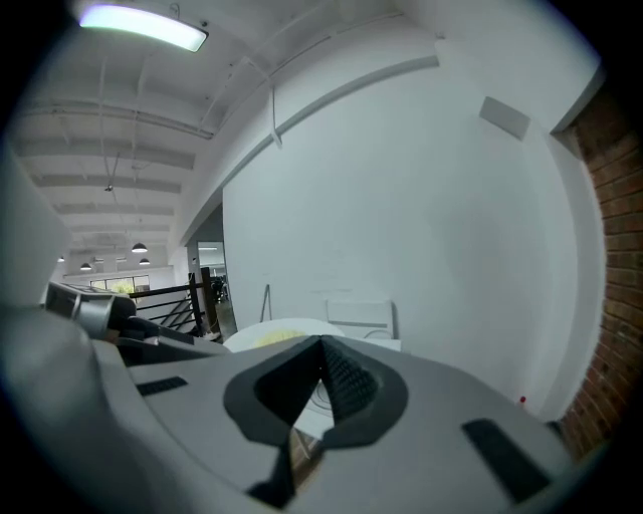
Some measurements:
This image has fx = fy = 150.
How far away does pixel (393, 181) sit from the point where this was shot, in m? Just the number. 0.602
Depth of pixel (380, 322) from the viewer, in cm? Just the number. 62.6
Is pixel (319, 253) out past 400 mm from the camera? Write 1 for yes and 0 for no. 1
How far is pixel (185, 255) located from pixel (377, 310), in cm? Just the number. 521.1
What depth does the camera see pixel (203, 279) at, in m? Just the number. 2.118
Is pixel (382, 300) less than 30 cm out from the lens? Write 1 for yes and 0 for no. 0
